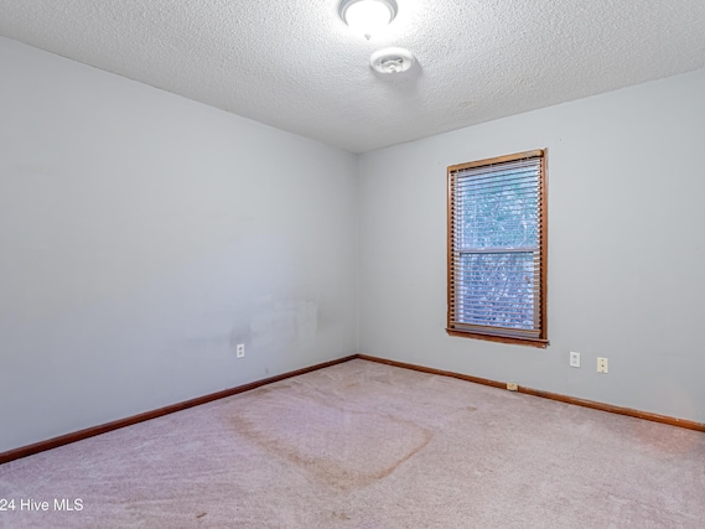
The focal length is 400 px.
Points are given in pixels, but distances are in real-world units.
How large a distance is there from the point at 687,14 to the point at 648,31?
18 cm

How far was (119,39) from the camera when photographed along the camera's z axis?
2.37 meters

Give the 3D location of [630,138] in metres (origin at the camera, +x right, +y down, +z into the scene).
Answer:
(2.04, -0.93, 2.84)

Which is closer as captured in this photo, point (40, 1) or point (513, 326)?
point (40, 1)

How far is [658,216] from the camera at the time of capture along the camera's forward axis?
107 inches

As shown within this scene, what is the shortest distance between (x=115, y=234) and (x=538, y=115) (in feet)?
11.2

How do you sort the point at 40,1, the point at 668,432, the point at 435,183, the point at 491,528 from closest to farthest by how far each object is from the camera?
1. the point at 491,528
2. the point at 40,1
3. the point at 668,432
4. the point at 435,183

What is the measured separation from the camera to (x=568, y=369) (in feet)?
10.3

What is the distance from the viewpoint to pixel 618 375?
2.90m

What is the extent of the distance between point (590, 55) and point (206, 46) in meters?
2.35

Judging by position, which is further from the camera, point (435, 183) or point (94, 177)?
point (435, 183)

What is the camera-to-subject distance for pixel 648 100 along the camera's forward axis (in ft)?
9.05

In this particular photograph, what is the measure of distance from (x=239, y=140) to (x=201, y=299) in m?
1.43

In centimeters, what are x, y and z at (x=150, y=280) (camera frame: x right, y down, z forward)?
(-148, 12, 299)

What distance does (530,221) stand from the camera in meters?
3.36

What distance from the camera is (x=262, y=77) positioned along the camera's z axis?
279cm

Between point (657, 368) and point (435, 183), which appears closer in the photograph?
point (657, 368)

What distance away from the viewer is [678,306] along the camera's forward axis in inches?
105

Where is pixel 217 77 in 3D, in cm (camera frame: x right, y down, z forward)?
(-94, -131, 282)

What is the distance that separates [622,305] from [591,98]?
1604 millimetres

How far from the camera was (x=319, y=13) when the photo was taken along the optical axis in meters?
2.06

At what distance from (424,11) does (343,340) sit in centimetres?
335

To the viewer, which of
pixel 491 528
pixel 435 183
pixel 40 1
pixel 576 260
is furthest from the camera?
pixel 435 183
